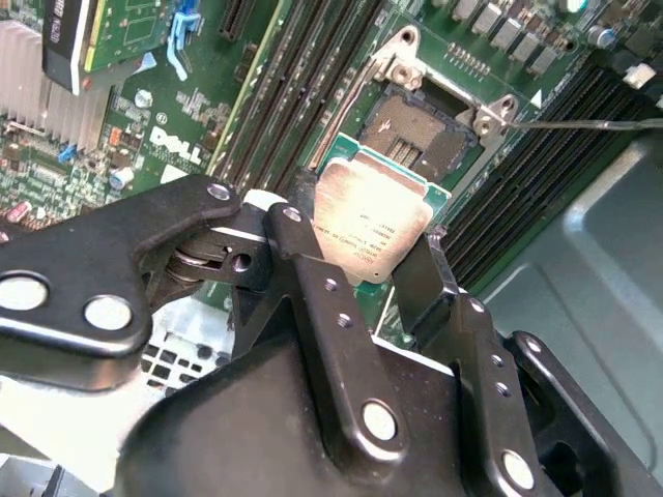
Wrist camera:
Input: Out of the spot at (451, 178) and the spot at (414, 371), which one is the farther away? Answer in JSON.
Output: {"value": "spot at (451, 178)"}
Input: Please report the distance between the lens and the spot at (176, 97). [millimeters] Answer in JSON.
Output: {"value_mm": 191}
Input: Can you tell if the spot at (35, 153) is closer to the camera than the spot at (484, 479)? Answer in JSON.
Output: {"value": false}
